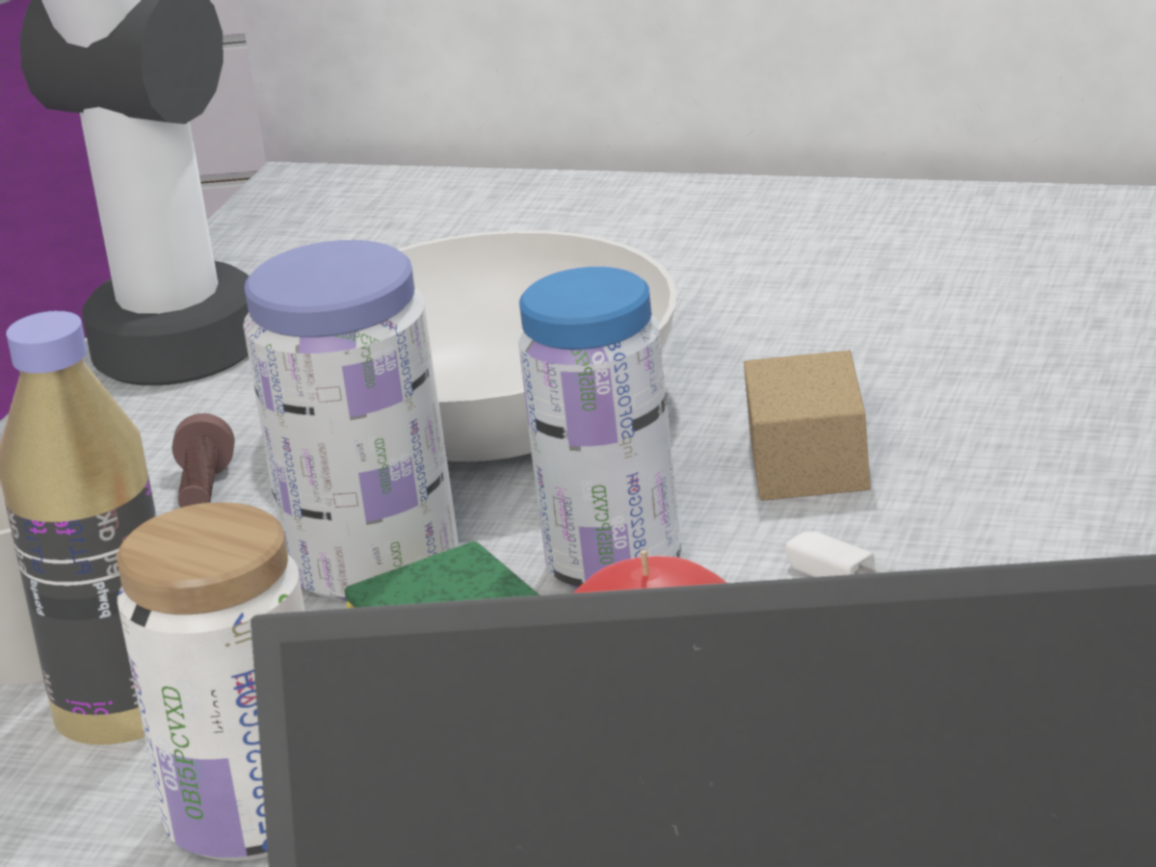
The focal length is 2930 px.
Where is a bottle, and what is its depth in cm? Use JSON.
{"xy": [73, 524], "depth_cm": 118.7}
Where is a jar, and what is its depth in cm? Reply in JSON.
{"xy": [597, 421], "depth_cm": 125.7}
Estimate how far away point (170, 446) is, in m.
1.480
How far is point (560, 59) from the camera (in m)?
1.745
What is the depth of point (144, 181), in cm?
150.9
